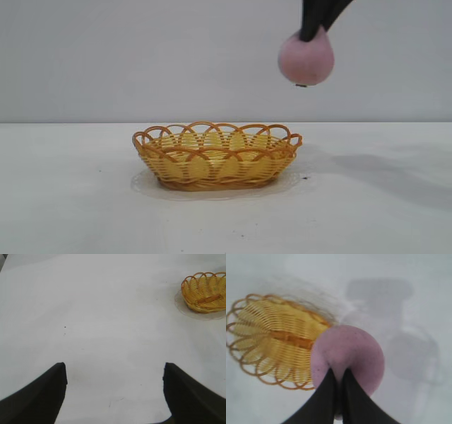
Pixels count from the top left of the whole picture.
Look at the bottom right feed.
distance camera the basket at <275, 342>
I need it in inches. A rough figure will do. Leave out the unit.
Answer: 11
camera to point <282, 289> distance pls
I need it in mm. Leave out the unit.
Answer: 287
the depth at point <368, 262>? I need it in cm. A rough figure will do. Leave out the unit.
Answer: 26
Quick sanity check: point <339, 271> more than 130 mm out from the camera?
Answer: yes
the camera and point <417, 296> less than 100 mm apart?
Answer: no
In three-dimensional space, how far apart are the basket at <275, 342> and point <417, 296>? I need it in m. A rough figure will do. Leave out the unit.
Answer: 0.22
